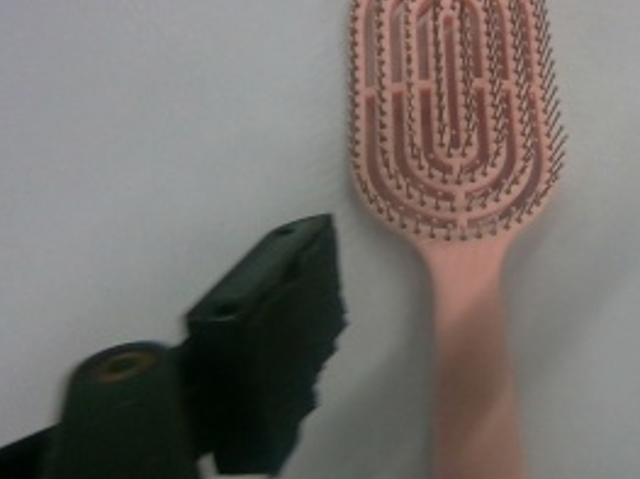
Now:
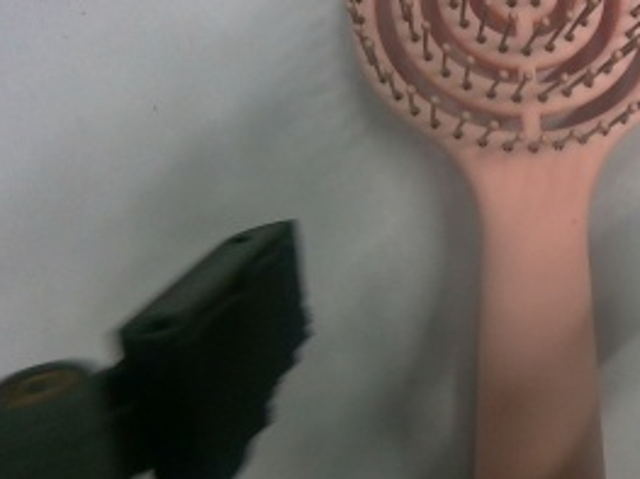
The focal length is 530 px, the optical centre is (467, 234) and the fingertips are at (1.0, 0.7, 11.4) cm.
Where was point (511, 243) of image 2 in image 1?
[451, 296]
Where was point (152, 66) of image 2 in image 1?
[219, 198]
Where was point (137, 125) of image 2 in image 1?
[207, 235]
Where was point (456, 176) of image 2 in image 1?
[416, 260]
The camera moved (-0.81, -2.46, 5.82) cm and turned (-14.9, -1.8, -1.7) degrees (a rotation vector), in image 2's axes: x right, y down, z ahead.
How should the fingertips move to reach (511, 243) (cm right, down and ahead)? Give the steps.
In image 1: (451, 296)
Lens distortion: small
Without the rotation = (451, 296) rotated by (14.9, 1.8, 1.7) degrees = (468, 157)
Shift in y = 157 - 243 = -86 px
Pixels from centre = 157 - 234 = -77 px
Depth = (focal length · move down - pixels from centre · move ahead) / shift = (530 · (-2.46) - (-77) · 5.82) / (-86) = (-1303.8 - (-448.14)) / (-86) = -855.66 / (-86) = 9.9 cm
Right of the camera = (x - centre x) · depth / focal length = (511 - 467) · 9.9 / 530 = 0.8 cm
Down from the camera = (y - centre y) · depth / focal length = (243 - 234) · 9.9 / 530 = 0.2 cm
Offset = (right, down, depth) - fingertips = (0.8, 0.2, 9.9) - (1.0, 0.7, 11.4) = (-0.2, -0.5, -1.5) cm
Is that point where the fingertips would close? yes
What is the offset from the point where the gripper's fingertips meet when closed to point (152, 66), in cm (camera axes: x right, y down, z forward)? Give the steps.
In image 1: (219, 198)
Lens distortion: small
Without the rotation = (219, 198) rotated by (14.9, 1.8, 1.7) degrees = (229, 48)
Shift in x = 229 - 152 = 77 px
Pixels from centre = 229 - 467 = -238 px
Depth = (focal length · move right - pixels from centre · move ahead) / shift = (530 · (-0.81) - (-238) · 5.82) / 77 = (-429.3 - (-1385.16)) / 77 = 955.86 / 77 = 12.4 cm
Right of the camera = (x - centre x) · depth / focal length = (152 - 467) · 12.4 / 530 = -7.4 cm
Down from the camera = (y - centre y) · depth / focal length = (66 - 234) · 12.4 / 530 = -3.9 cm
Offset = (right, down, depth) - fingertips = (-7.4, -3.9, 12.4) - (1.0, 0.7, 11.4) = (-8.4, -4.6, 1.0) cm
Is that point where the fingertips would close? no
